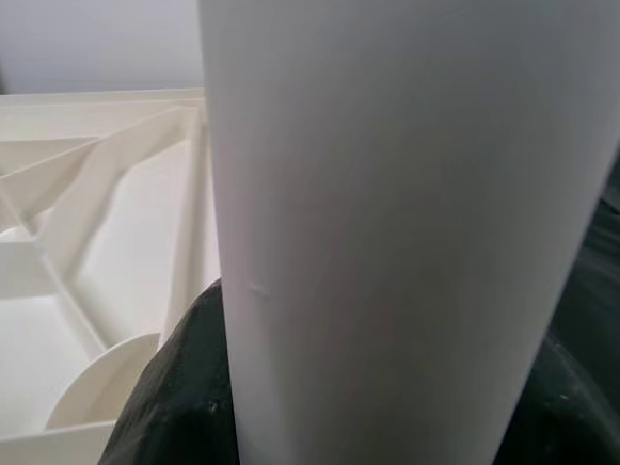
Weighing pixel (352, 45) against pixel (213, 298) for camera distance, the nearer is pixel (352, 45).
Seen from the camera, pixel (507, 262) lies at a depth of 6 centimetres.
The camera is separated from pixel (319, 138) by 5 centimetres.
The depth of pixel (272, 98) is 5 centimetres.
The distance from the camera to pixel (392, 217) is 5 centimetres.
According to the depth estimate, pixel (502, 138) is 5 centimetres from the camera.
